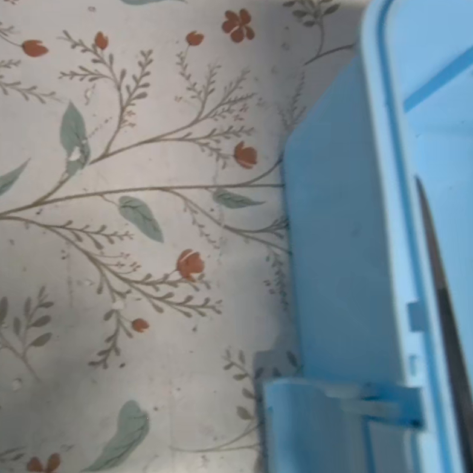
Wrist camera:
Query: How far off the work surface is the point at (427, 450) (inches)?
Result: About 2.8in
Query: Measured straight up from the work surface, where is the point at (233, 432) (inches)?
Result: About 0.0in
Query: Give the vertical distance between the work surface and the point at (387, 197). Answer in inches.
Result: About 2.8in
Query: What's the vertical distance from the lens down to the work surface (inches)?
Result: About 6.2in
